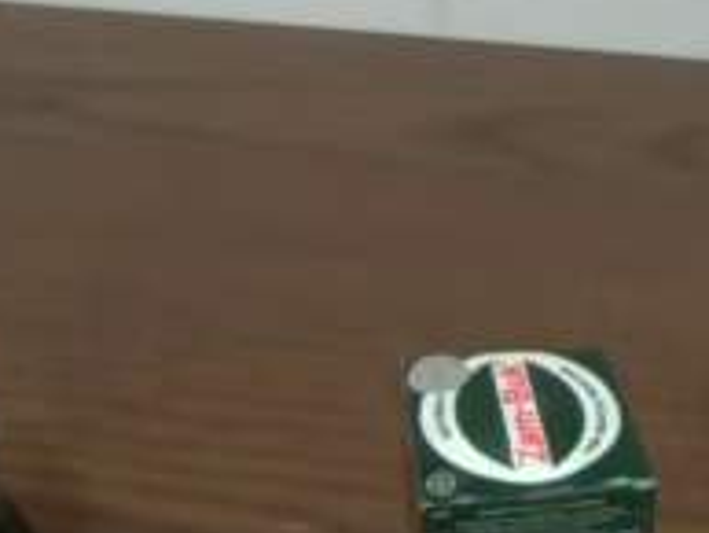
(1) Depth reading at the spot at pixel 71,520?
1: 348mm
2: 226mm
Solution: 1
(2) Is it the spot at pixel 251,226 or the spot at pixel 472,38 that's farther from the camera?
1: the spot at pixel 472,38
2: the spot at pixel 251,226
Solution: 1
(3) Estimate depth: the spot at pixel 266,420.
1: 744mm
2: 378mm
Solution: 2
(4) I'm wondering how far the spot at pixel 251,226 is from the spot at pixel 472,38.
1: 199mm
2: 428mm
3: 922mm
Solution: 1
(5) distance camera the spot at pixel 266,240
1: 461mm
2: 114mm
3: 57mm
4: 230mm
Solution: 1
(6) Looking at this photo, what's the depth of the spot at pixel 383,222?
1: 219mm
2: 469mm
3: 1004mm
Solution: 2
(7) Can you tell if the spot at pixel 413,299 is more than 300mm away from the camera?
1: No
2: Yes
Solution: 2
